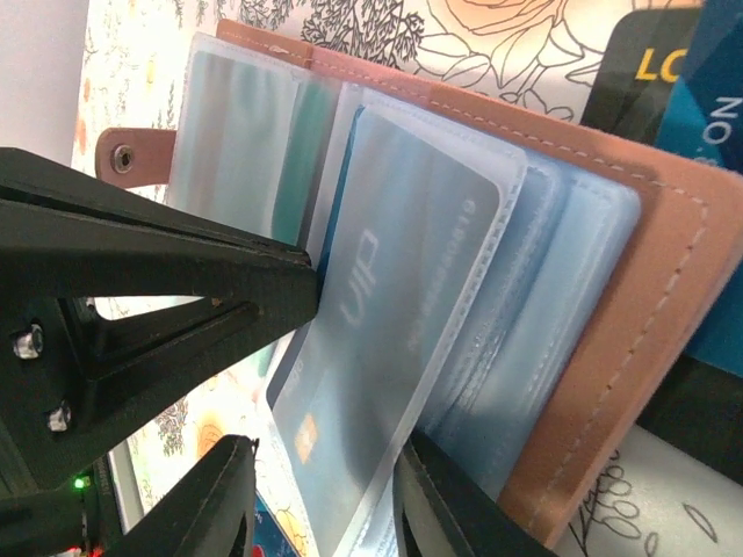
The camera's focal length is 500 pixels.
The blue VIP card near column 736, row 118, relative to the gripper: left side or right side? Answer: right
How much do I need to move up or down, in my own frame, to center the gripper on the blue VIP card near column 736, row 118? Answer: up: 6.4 cm
